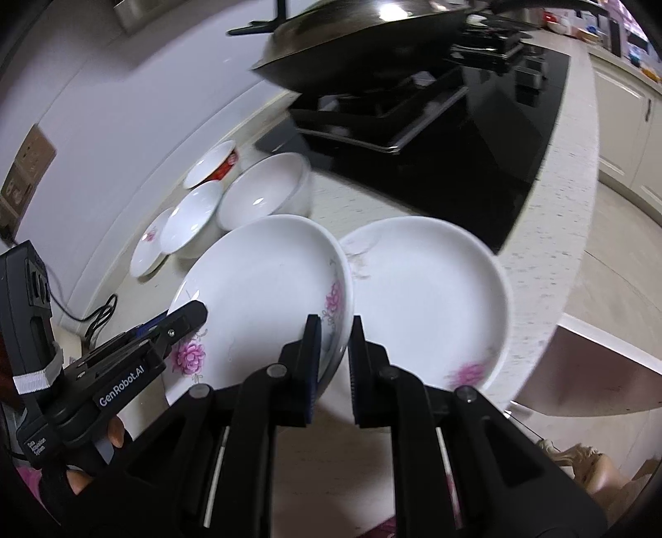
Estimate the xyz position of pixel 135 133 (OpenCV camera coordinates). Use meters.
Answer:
(-0.369, -0.244, 0.316)

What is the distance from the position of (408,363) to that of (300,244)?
105mm

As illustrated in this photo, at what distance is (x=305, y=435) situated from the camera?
0.153 metres

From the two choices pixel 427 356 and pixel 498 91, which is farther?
pixel 498 91

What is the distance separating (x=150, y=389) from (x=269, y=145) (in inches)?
15.86

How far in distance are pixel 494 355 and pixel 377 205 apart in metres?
0.169

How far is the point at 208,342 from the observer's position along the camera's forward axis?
0.478 feet

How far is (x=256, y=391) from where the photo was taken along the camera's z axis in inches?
2.52

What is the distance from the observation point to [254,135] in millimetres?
437

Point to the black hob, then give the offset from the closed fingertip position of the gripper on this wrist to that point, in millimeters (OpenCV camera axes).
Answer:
(468,157), offset (140, -148, 92)

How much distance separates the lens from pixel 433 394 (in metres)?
0.066

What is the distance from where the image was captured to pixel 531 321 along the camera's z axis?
13.6cm

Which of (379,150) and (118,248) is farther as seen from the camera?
(118,248)

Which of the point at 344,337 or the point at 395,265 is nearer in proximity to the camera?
the point at 344,337

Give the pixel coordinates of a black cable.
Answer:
[95,319]

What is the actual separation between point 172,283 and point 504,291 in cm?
36.9

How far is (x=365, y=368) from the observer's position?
8.0 cm

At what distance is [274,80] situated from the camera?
0.797 feet

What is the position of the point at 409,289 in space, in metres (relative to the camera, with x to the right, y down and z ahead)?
(0.055, 0.018, 0.178)
